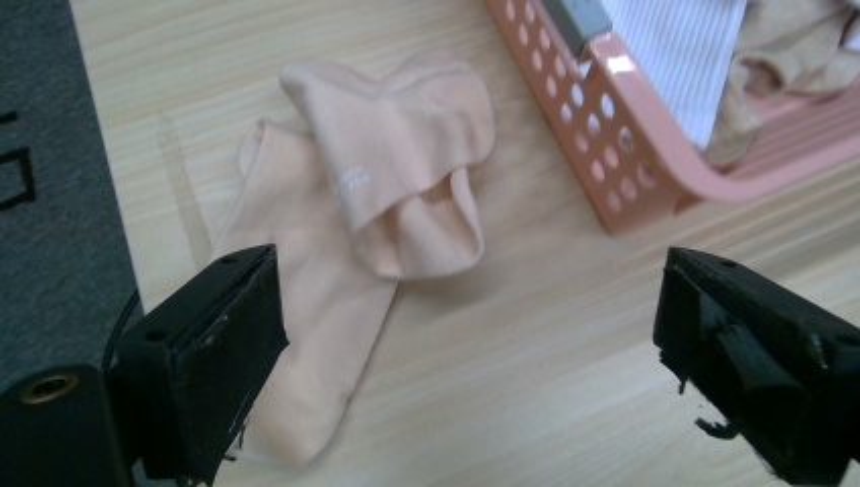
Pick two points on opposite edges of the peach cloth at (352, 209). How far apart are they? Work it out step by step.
Actual span ≈ 16.6 cm
Endpoints: (327, 443), (366, 80)
Apparent span = sqrt((366 - 327)^2 + (443 - 80)^2) = 365 px
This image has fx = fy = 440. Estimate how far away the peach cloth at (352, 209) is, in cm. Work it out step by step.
Distance = focal length * actual span / apparent span = 440 * 16.6 / 365 = 20.0 cm
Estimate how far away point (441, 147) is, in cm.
20.5
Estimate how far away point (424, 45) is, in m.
0.234
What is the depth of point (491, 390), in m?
0.195
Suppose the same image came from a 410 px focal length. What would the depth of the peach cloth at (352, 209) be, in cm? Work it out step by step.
Distance = focal length * actual span / apparent span = 410 * 16.6 / 365 = 18.6 cm
